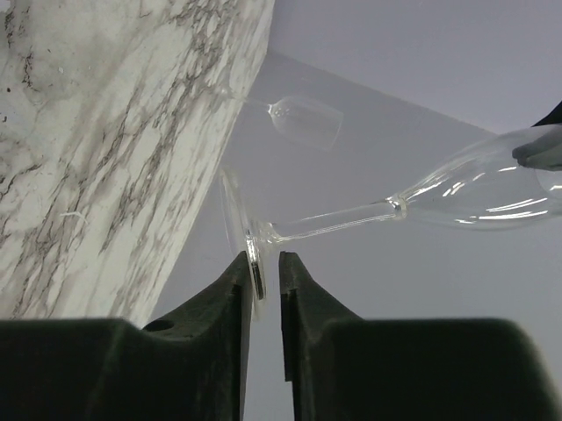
Relative to the camera, is the spot at (398,107) farther off than the spot at (543,159)?

Yes

Give the depth of the spot at (542,69) relative to the camera. Answer in inches.

26.0 inches

In three-dimensional space, how far apart are the spot at (147,268) and the spot at (398,107)? Answer in inches.

27.1 inches

quick check: the spot at (97,327) or the spot at (97,105) closer to cam?

The spot at (97,327)

What's the extra depth of the spot at (147,268) beyond the spot at (164,394)? Answer in inches.

16.6 inches

